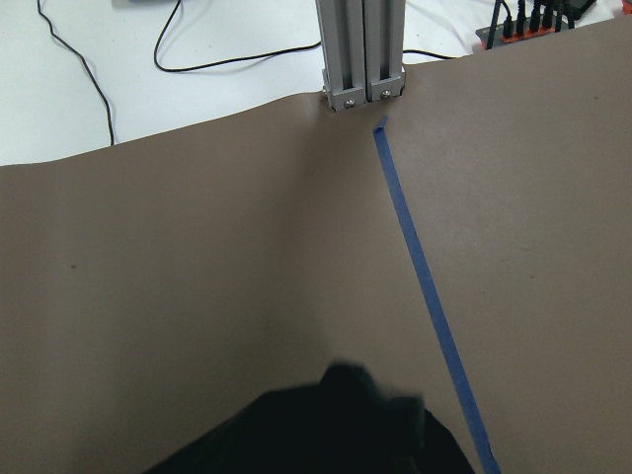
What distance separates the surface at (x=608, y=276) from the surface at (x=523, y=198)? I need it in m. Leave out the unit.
0.081
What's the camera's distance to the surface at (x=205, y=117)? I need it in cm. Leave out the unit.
57.2
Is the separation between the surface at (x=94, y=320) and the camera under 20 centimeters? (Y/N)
N.
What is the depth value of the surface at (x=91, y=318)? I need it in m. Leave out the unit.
0.366
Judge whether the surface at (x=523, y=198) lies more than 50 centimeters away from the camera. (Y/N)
N.
